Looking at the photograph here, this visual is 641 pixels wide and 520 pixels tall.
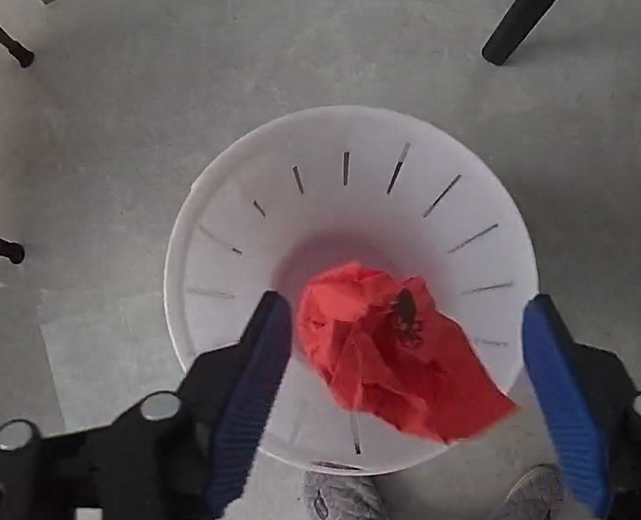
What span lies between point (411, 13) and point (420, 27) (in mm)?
36

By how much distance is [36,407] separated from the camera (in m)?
0.864

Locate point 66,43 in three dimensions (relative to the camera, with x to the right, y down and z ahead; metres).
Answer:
(-0.565, -0.434, 0.950)

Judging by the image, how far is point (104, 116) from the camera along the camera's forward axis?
0.927 metres

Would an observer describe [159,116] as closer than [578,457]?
No

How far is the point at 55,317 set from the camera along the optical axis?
883mm

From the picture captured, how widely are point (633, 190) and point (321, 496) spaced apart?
32.21 inches

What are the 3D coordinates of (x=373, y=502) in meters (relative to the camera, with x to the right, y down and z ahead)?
(0.072, 0.399, 0.777)

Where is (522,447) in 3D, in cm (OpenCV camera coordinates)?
(34.1, 34.3, 82.6)

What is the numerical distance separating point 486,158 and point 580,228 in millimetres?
226

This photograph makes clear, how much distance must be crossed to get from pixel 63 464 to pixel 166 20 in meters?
1.050

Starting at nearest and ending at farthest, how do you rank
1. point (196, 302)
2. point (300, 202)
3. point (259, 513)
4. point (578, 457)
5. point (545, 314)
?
point (578, 457)
point (545, 314)
point (196, 302)
point (300, 202)
point (259, 513)

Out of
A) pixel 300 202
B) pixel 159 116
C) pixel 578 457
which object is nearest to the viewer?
pixel 578 457

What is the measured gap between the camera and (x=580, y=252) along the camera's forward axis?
0.874 meters

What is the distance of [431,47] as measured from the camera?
0.933 m

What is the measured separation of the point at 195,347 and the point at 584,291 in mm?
762

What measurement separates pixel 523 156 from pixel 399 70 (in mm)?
290

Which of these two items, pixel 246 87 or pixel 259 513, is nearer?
pixel 259 513

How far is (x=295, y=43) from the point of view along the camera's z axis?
93.8cm

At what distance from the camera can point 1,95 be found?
0.939 m

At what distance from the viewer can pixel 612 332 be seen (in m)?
0.853

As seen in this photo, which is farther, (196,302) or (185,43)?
(185,43)

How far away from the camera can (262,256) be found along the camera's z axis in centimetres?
50.2
